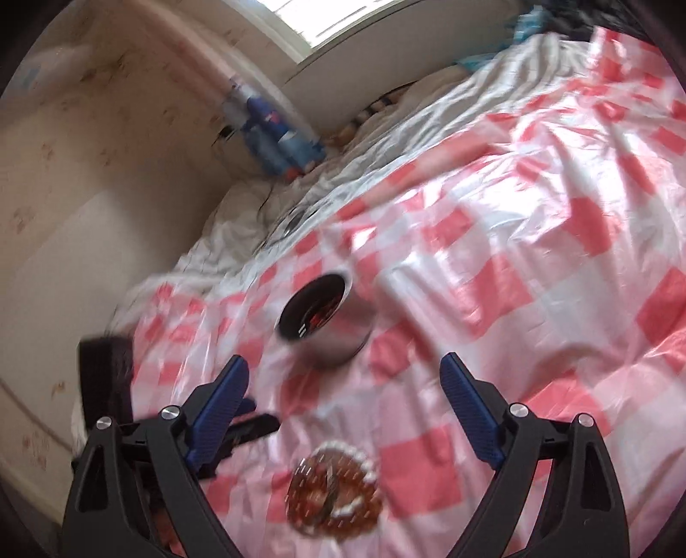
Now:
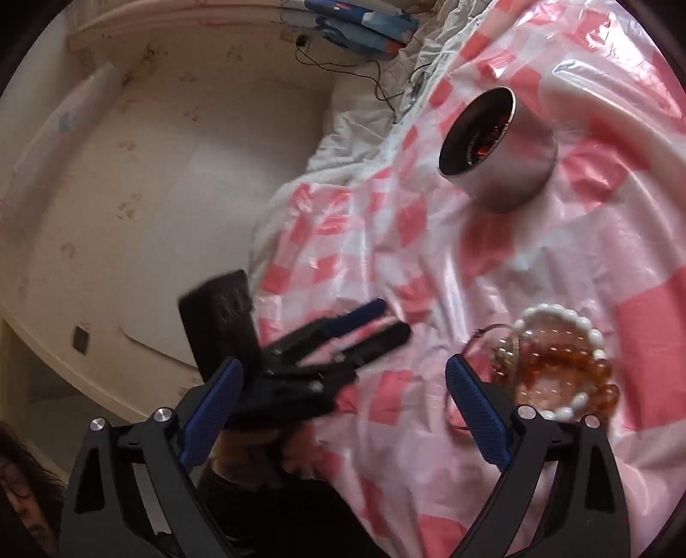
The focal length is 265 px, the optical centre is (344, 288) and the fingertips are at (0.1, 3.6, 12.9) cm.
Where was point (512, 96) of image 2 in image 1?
[346, 289]
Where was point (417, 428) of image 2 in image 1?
[243, 517]
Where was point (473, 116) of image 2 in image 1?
[317, 289]
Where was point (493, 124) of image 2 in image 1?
[331, 297]
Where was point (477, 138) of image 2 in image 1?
[315, 306]
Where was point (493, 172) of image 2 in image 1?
[314, 346]
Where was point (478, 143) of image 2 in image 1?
[314, 310]
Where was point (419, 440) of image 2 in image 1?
[245, 525]
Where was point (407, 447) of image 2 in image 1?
[237, 530]
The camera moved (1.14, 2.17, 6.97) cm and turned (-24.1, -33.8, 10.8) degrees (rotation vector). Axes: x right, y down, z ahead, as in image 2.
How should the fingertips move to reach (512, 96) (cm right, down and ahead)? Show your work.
Match in image 1: (346, 289)
Lens distortion: too large to triangulate
Depth by eye ≈ 11.6 cm
Right of the camera ≈ 11.5 cm
Down from the camera ≈ -13.0 cm
From the fingertips = (right, down, depth) − fingertips = (11.5, -13.0, 11.6) − (0.1, 3.6, 12.9) = (11.4, -16.6, -1.3) cm
Between the fingers? no
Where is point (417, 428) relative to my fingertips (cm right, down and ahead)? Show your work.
Match in image 1: (243, 517)
Lens distortion: too large to triangulate
Depth by eye ≈ 16.1 cm
Right of the camera ≈ 5.1 cm
Down from the camera ≈ 9.8 cm
From the fingertips = (right, down, depth) − fingertips = (5.1, 9.8, 16.1) − (0.1, 3.6, 12.9) = (5.0, 6.2, 3.2) cm
Between the fingers? no
